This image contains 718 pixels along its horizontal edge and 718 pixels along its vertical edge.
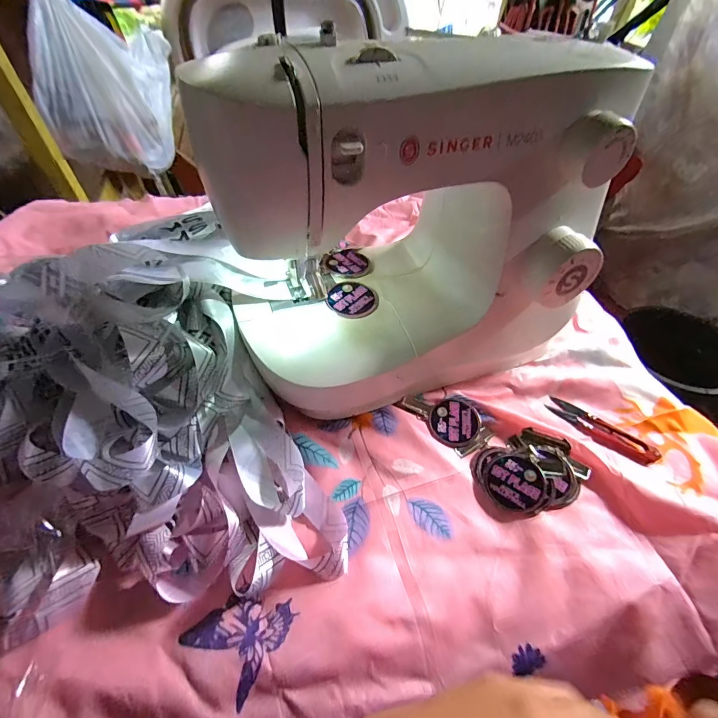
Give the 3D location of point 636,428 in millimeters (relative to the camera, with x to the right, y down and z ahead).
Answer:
(281, 70, 392)

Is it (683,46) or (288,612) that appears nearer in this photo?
(288,612)

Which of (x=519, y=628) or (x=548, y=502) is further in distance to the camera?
(x=548, y=502)

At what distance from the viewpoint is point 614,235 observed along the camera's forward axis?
1380mm

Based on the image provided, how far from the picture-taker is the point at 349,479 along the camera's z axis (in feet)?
1.128

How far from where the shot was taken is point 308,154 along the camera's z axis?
0.238 meters

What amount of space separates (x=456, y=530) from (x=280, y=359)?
20.5 centimetres

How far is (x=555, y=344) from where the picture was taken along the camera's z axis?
0.459 metres

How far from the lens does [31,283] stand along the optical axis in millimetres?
283

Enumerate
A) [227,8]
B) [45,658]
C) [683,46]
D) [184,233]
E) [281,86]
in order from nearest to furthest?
[281,86] < [45,658] < [184,233] < [683,46] < [227,8]

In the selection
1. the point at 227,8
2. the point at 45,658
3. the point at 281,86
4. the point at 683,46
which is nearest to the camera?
the point at 281,86

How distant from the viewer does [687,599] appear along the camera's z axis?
0.292 meters

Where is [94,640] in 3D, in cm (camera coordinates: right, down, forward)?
(-17.9, 19.1, 26.1)

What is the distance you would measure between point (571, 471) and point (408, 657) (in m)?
0.201

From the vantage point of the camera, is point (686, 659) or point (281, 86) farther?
point (686, 659)

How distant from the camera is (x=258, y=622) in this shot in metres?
0.271

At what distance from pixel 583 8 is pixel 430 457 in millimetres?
1711

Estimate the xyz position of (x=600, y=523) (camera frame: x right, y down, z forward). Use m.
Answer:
(0.201, 0.137, 0.321)

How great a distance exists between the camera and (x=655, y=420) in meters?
0.396

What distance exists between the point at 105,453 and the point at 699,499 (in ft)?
1.574

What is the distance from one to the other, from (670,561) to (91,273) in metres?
0.512

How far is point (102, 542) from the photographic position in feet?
0.957

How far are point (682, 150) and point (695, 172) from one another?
3.03 inches
